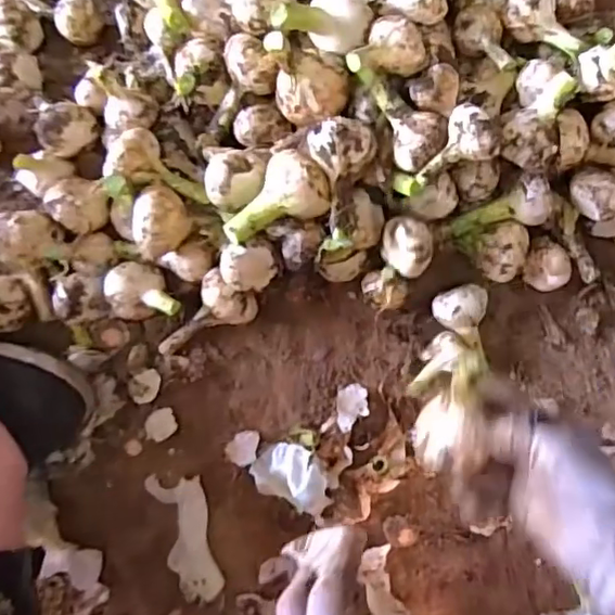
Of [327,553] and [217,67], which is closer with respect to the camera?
[327,553]

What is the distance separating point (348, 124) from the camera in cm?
52.3

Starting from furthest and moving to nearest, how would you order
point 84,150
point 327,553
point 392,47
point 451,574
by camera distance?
point 84,150 > point 451,574 > point 392,47 > point 327,553

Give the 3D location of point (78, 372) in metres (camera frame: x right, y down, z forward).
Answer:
(-0.197, 0.059, 0.598)

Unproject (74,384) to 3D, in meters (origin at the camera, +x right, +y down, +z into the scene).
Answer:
(-0.197, 0.068, 0.585)

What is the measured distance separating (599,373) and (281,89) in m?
0.41

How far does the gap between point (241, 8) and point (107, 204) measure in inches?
8.42

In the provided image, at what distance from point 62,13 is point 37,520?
0.46m

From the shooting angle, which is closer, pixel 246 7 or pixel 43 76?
pixel 246 7

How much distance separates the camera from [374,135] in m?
0.55

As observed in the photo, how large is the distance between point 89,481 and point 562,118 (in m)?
0.54

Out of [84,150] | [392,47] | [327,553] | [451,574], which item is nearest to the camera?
[327,553]

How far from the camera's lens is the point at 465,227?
58.3cm

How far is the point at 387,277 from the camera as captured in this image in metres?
0.56

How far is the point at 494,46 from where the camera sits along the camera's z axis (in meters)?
0.55

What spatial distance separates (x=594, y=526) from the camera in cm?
33.9

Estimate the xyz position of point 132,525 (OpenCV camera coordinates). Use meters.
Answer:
(-0.154, 0.201, 0.602)

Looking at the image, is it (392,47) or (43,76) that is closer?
(392,47)

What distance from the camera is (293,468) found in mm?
583

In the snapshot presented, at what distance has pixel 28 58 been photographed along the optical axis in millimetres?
652

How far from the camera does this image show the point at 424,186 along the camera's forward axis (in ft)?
1.71

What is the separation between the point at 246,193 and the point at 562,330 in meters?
0.34

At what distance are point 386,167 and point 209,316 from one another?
21.4 centimetres
